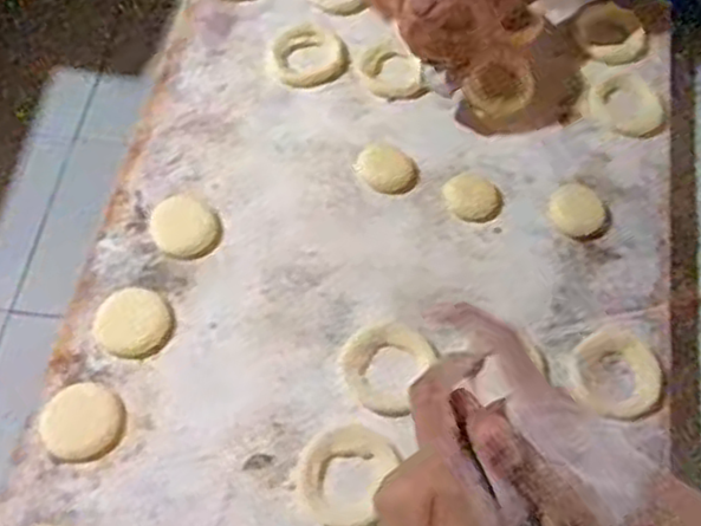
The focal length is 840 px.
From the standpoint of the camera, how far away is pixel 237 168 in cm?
66.3

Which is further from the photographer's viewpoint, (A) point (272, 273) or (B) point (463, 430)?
(A) point (272, 273)

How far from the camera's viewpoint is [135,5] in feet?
6.720

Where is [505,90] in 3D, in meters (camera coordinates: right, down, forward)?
(0.129, -0.143, 0.683)

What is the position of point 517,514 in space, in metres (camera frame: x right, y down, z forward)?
(0.079, 0.119, 0.396)

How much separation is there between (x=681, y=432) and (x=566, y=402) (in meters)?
0.204

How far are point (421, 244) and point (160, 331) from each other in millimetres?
198

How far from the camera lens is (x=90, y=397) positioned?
1.904 feet

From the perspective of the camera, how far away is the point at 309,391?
0.583 meters

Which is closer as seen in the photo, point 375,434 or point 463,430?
point 463,430

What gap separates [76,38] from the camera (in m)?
2.014

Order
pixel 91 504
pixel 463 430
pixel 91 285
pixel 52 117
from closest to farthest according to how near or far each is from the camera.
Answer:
pixel 463 430 < pixel 91 504 < pixel 91 285 < pixel 52 117

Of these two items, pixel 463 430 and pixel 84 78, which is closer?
pixel 463 430

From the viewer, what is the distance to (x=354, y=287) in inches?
24.27

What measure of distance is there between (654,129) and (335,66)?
0.896 ft

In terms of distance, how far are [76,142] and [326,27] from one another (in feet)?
4.125

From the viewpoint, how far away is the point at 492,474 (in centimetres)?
40.3

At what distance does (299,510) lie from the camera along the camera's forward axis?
1.795 feet

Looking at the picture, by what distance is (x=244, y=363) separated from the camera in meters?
0.595

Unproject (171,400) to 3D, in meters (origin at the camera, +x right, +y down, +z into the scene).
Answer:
(-0.120, 0.092, 0.583)

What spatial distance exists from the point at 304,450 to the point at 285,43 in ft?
1.120

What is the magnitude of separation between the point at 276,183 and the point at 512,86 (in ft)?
0.693

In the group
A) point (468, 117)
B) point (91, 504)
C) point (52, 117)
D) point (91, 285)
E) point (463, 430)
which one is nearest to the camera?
point (463, 430)
